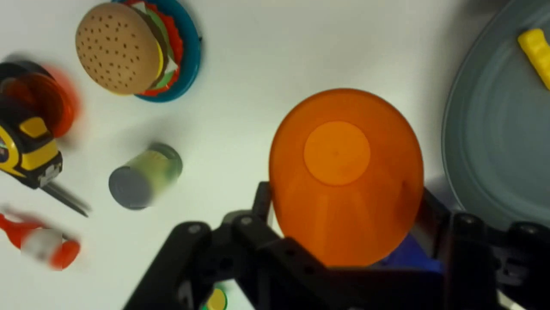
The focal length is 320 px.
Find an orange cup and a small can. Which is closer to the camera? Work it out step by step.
Orange cup: pixel (346, 169), depth ≈ 16.0 cm
Small can: pixel (140, 180), depth ≈ 28.2 cm
Depths: 16.0 < 28.2
Closer: orange cup
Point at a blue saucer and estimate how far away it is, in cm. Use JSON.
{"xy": [191, 41], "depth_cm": 27.8}
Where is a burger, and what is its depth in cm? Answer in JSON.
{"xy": [129, 40], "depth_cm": 23.3}
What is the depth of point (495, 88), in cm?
25.5
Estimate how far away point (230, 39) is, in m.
0.282
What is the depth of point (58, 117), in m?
0.321
